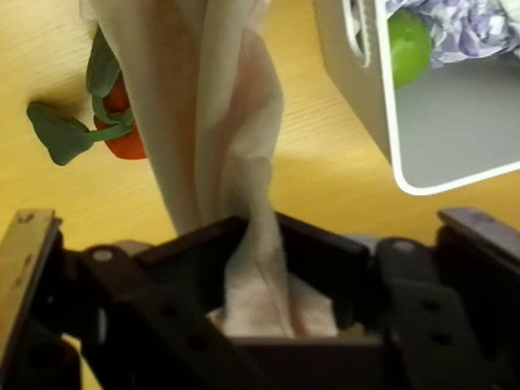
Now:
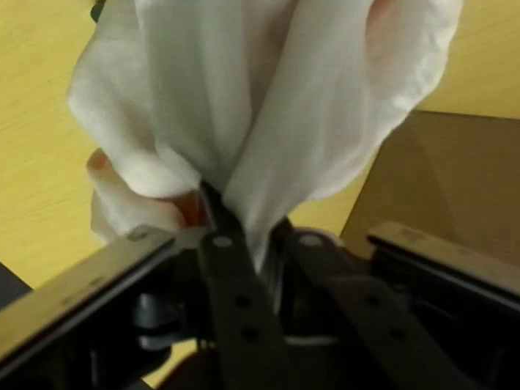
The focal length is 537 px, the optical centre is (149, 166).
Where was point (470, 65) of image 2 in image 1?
hidden
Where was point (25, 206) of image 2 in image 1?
out of view
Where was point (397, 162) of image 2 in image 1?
hidden
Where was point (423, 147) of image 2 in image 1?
hidden
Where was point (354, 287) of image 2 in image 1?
on the gripper
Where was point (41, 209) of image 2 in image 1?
out of view
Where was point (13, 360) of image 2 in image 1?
on the gripper
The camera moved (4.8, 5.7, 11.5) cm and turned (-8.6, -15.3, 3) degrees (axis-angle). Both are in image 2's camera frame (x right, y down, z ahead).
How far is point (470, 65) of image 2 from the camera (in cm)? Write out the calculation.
Match in image 1: hidden, so can't triangulate
Depth ≈ 43.4 cm
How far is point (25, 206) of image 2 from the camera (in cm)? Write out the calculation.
Match in image 1: out of view, so can't triangulate
Depth ≈ 61.6 cm
